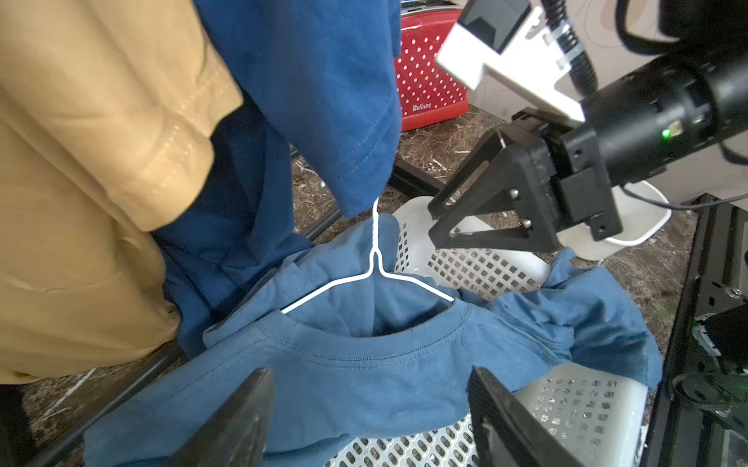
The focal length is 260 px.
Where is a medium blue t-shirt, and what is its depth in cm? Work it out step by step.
Position in the image: (372, 355)
Edge pixels: (143, 390), (613, 279)
Span in pixels = sqrt((613 - 143)**2 + (390 - 279)**2) = 483 px
True span ~ 40.3 cm
Distance from the camera = focal length * true span / span in pixels = 260 * 40.3 / 483 = 21.7 cm
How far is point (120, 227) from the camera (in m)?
0.173
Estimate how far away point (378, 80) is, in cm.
10.0
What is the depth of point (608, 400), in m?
0.233
